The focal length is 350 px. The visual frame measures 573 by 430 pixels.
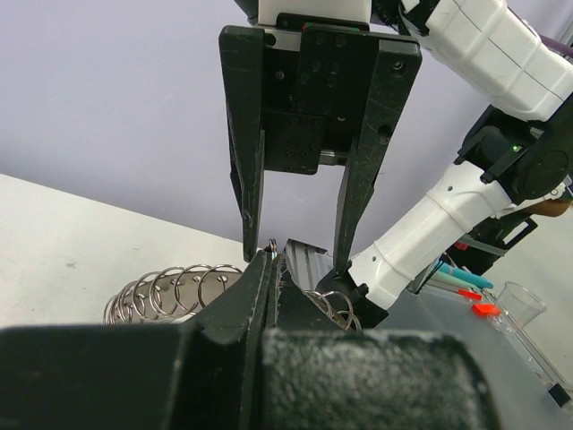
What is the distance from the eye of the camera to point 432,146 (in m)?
0.68

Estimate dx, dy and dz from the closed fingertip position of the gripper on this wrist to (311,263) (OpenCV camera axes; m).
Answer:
(0.060, 0.076, 0.583)

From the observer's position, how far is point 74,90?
1.994ft

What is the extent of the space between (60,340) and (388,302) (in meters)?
0.44

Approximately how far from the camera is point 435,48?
28.7 cm

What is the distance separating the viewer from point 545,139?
0.34 m

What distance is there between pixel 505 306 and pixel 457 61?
0.68 meters

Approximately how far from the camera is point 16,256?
1.562ft

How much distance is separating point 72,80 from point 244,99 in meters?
0.57

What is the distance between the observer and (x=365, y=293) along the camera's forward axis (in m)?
0.42

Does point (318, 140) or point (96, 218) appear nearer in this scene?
point (318, 140)

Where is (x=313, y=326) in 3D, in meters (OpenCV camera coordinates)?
(0.006, 0.023, 0.074)

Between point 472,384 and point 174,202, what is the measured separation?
728 millimetres

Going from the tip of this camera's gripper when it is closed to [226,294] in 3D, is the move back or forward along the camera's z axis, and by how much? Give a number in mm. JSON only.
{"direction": "back", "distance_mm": 52}

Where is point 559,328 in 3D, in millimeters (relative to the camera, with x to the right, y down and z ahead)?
(1307, 520, 1657)

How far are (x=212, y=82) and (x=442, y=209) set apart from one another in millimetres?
437

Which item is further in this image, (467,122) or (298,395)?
(467,122)

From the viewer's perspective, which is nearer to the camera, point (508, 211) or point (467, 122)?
point (508, 211)

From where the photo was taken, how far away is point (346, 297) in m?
0.43

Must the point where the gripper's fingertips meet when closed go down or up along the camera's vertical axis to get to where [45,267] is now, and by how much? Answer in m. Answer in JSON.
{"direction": "down", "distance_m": 0.049}

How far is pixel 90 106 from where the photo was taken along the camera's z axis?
622 millimetres

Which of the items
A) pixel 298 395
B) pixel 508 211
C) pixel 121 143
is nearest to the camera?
pixel 298 395

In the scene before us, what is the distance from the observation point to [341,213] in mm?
197

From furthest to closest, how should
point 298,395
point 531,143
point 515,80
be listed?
point 531,143 > point 515,80 > point 298,395

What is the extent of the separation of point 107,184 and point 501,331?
35.34 inches

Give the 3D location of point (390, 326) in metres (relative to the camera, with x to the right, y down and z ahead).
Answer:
(0.196, 0.199, 0.649)

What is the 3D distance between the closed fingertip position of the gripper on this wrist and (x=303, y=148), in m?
0.07
